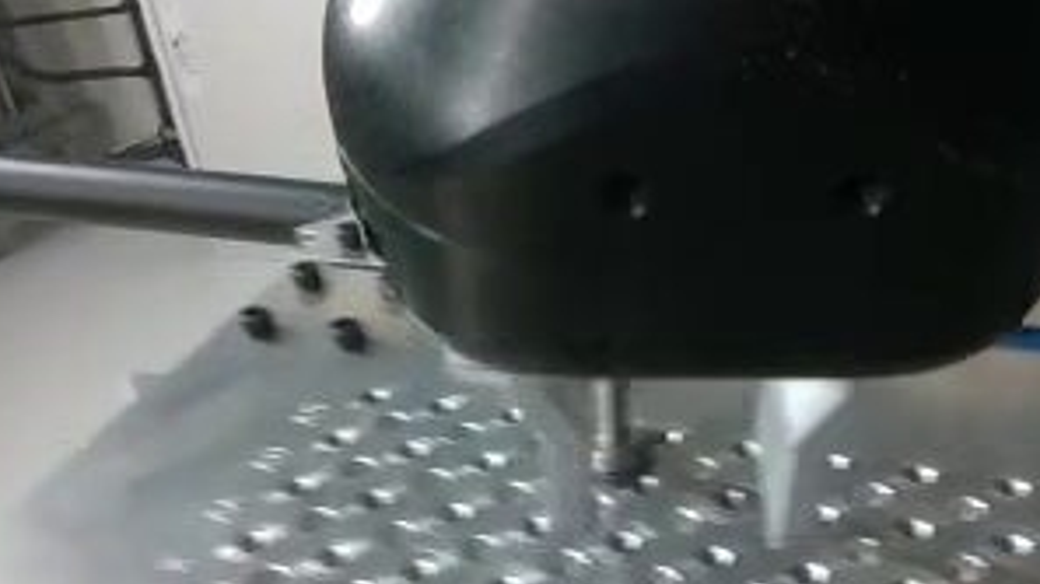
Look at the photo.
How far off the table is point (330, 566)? roughly 0.0 centimetres
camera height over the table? roughly 15.5 centimetres
